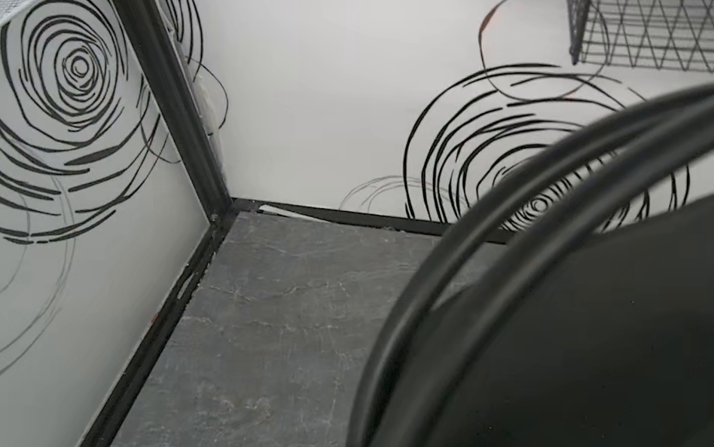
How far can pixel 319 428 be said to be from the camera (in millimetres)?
481

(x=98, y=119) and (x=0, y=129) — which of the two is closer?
(x=0, y=129)

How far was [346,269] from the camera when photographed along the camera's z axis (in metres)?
0.598

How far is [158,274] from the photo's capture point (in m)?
0.645

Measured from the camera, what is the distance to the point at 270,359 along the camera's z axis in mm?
534

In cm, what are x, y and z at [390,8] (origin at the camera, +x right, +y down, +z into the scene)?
(3.4, -20.3, 49.4)

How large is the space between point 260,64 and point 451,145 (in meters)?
0.243

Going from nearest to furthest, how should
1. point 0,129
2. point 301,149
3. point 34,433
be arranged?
point 0,129
point 34,433
point 301,149

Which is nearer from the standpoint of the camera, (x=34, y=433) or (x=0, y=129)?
(x=0, y=129)

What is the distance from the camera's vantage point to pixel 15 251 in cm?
45.6

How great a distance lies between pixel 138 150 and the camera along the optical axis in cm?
58.3

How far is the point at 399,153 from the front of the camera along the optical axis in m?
0.613

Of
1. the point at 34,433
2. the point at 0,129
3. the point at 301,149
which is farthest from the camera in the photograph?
the point at 301,149

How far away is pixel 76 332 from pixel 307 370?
0.241m

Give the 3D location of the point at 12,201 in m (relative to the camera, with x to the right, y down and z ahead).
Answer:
(-0.301, -0.019, 0.445)

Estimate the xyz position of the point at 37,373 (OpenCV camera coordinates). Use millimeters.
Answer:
(-303, 131, 493)

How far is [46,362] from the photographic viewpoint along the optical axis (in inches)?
19.71

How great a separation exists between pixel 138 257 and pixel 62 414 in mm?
166

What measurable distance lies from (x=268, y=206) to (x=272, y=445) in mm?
312

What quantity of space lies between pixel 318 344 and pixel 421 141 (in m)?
0.246

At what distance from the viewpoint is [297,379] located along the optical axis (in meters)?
0.516

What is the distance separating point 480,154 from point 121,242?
1.382 feet
